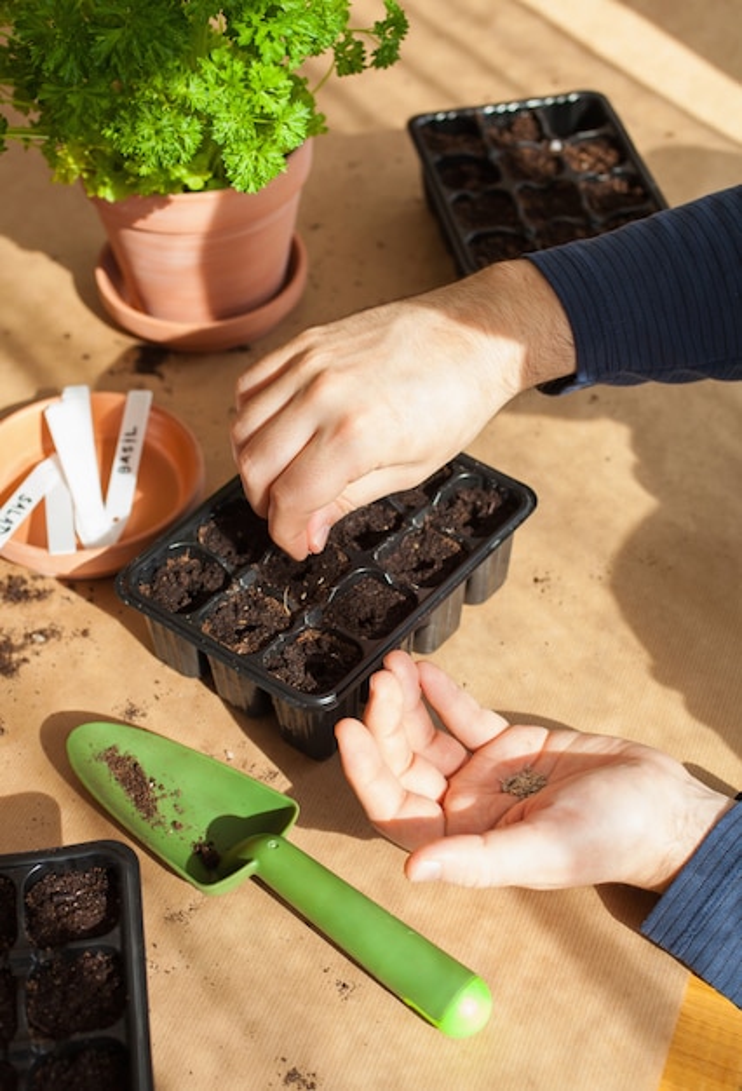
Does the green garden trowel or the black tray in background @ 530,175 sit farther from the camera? The black tray in background.
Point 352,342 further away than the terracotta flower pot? No.
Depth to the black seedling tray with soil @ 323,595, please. 91.8cm.
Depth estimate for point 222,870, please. 85.5cm.
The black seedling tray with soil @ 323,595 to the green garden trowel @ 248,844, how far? 14.2cm.
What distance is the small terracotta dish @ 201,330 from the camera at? 106.3cm.
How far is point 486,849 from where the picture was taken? 79.1cm.
